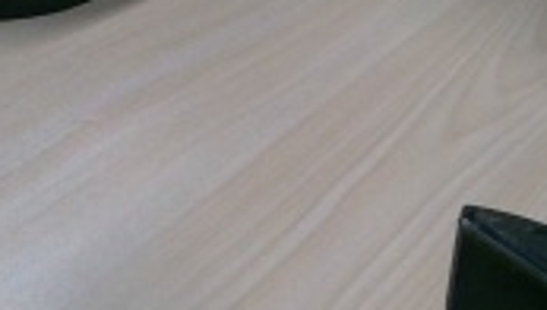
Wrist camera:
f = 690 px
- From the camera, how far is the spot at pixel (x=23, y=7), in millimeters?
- Somewhere near 202 millimeters.
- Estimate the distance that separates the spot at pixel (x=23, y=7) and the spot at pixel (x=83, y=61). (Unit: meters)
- About 0.024 meters, straight-line.
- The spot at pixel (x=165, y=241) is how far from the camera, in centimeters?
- I'd estimate 18.0 centimeters.
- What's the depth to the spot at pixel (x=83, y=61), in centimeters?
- That's 20.5 centimeters.
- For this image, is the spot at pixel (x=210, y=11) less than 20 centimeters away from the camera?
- no
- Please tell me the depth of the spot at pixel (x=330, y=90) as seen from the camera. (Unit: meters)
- 0.242 meters or so.
